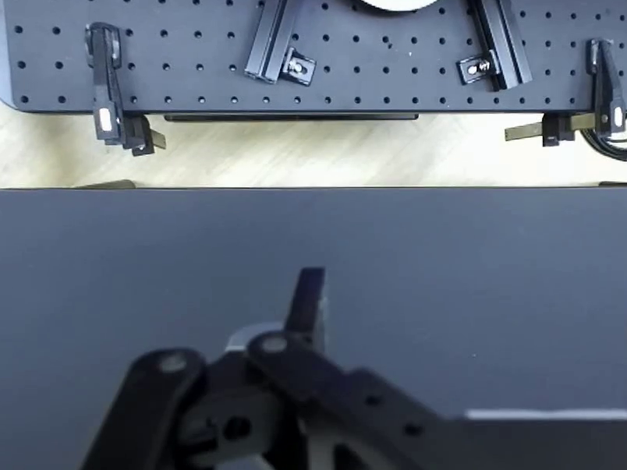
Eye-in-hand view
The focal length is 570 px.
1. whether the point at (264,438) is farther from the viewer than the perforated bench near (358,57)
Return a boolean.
False
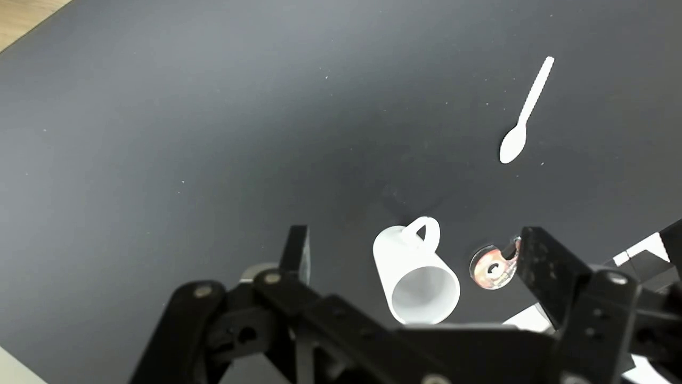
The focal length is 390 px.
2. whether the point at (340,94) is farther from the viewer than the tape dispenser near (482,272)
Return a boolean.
False
